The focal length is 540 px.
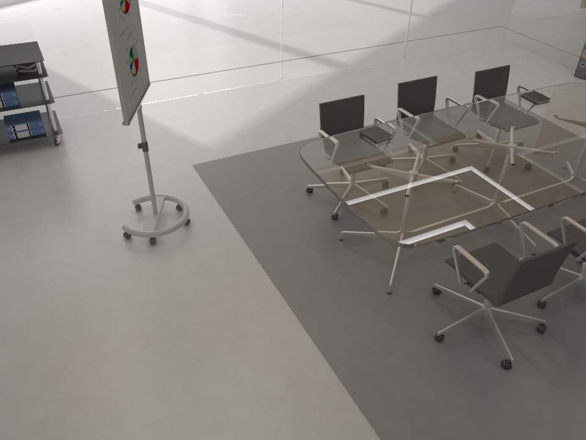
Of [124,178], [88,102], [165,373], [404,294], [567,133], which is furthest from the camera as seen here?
[88,102]

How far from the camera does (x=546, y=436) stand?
9.41 feet

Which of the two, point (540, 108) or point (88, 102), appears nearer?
point (540, 108)

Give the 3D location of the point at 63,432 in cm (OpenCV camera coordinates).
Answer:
(-120, 111, 283)

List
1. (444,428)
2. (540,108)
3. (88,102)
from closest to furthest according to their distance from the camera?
(444,428) < (540,108) < (88,102)

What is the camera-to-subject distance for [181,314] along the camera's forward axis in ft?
11.5

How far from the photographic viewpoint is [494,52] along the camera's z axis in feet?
25.3

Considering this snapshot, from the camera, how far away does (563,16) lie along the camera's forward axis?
7.14 metres

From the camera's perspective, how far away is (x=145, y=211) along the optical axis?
4.42 meters

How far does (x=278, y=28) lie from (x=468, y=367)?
15.0 feet

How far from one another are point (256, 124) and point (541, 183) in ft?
10.1

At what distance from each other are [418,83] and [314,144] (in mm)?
1427

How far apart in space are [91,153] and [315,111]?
7.92ft

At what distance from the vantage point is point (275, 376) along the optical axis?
3.14 meters

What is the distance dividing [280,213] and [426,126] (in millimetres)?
1342

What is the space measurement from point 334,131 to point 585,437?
273 centimetres

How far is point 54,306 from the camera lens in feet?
11.7

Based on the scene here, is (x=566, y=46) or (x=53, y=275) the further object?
(x=566, y=46)

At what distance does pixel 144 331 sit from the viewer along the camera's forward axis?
3.40 metres

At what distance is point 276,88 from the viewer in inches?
256

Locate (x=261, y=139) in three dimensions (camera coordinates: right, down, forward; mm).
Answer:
(-324, -819, 5469)

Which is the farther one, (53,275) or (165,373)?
(53,275)

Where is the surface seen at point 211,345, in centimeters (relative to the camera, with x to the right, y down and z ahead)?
(-50, 77, 332)
